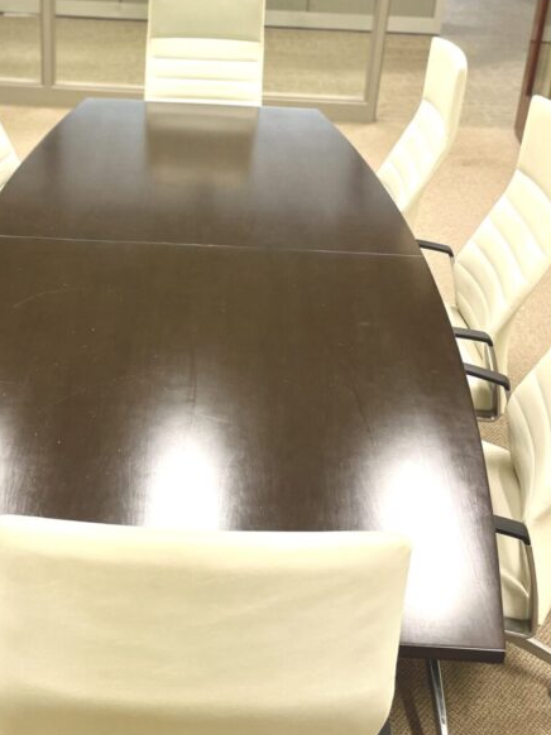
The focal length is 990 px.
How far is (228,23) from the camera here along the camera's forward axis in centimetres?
389

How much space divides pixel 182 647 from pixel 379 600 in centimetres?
22

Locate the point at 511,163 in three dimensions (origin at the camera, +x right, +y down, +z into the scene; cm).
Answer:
(131, -115, 557)

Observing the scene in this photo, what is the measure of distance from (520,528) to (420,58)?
6.28 metres

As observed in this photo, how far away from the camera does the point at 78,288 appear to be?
226 centimetres

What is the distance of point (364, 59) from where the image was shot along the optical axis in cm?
601

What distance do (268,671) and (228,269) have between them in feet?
4.74

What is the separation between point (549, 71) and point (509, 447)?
397 centimetres

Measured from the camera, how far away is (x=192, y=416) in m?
1.85

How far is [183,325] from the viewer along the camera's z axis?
215cm

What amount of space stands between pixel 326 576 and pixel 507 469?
1.32m

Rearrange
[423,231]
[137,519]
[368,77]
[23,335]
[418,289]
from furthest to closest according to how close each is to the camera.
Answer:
[368,77], [423,231], [418,289], [23,335], [137,519]

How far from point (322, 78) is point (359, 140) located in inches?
26.6

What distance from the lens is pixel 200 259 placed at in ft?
8.10

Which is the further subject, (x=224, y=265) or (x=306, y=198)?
(x=306, y=198)

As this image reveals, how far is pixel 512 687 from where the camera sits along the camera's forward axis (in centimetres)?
240

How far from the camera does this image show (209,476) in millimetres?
1714

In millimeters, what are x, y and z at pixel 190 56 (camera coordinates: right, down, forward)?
(-345, -1273, 3920)

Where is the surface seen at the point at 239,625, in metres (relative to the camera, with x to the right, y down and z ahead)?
(-0.04, 0.27, 1.08)

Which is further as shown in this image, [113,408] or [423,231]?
[423,231]

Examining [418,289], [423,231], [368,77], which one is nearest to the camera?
[418,289]

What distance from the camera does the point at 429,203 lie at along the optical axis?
496cm

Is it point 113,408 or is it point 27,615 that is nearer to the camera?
point 27,615
